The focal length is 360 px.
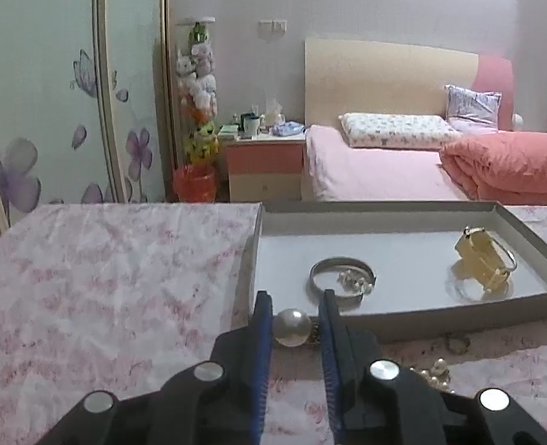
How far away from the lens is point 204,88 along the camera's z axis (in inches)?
79.31

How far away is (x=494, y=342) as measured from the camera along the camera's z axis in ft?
0.830

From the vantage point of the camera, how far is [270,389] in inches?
9.31

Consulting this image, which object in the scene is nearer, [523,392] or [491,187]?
[523,392]

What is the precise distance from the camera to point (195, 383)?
7.3cm

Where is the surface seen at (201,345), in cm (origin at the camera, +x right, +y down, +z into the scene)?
(-5.9, 9.8, 27.5)

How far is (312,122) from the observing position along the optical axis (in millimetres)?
2194

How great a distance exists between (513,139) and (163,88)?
196.5cm

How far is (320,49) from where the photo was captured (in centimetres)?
202.4

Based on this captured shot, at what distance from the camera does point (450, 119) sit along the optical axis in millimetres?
2020

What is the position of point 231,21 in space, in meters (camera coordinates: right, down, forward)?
(-0.276, -1.249, 2.012)

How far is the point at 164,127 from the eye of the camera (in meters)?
2.177

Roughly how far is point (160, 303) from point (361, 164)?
1.417 metres

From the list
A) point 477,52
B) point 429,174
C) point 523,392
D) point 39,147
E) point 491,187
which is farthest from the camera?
point 477,52

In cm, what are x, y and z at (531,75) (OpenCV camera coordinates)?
(188.6, -107.9, 201.1)

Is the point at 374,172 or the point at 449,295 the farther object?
the point at 374,172

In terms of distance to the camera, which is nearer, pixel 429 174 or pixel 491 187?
pixel 491 187

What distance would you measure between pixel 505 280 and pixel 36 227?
2.020ft

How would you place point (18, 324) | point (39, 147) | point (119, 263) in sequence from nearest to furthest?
point (18, 324), point (119, 263), point (39, 147)

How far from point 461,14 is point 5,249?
261.7 centimetres

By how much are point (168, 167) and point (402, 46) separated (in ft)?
5.494

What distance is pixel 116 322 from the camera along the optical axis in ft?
0.973

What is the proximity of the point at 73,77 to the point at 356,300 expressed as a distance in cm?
134.9
